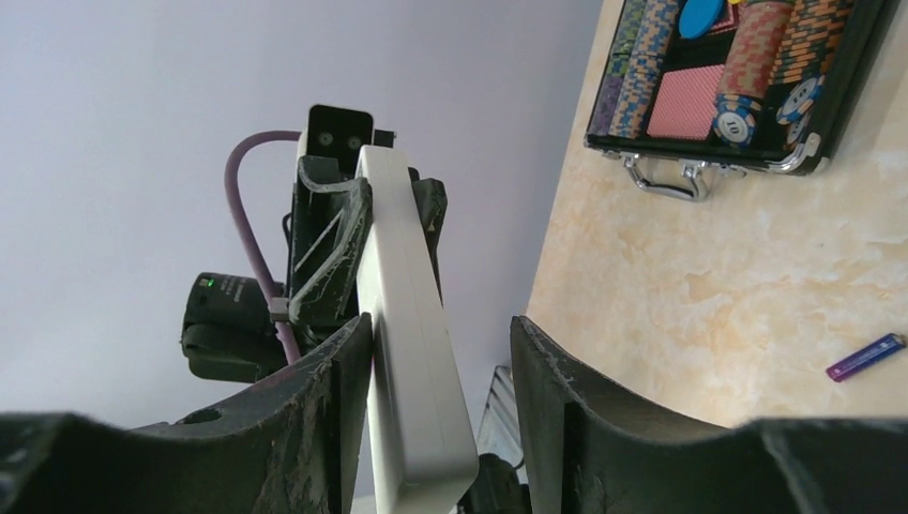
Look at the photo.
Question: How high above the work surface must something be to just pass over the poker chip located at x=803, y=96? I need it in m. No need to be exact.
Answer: 0.03 m

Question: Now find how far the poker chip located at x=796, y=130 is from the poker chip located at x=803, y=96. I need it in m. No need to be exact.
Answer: 0.02 m

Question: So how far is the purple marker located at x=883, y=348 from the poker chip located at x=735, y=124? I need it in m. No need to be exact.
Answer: 0.19 m

